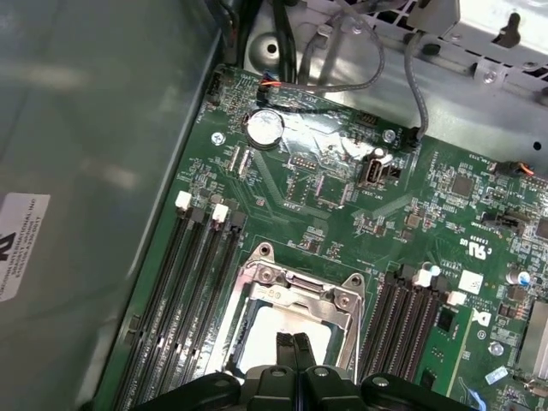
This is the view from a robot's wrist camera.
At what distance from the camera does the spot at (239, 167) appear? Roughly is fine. 20 cm or so.
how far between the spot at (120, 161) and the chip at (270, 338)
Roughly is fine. roughly 12 cm
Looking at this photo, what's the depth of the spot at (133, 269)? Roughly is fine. 18 cm from the camera.
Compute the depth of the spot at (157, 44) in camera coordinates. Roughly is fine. I'd estimate 13 cm.
